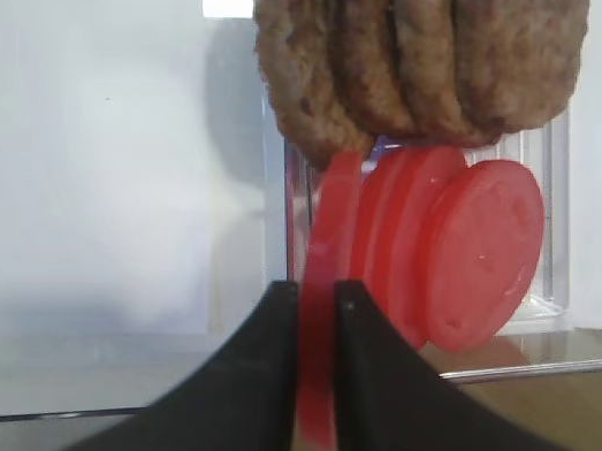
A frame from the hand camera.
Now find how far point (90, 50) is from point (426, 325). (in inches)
6.8
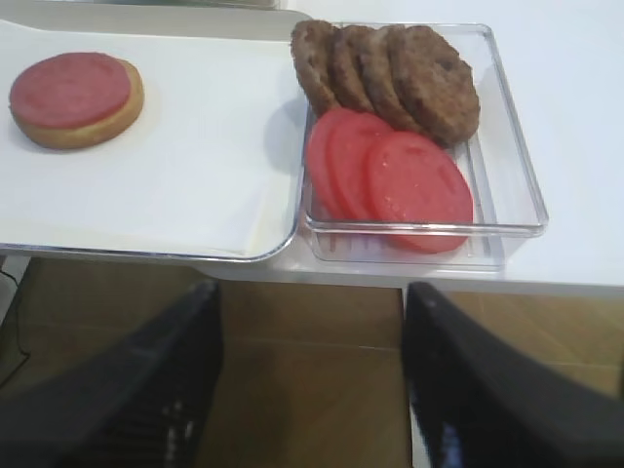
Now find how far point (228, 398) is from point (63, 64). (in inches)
33.9
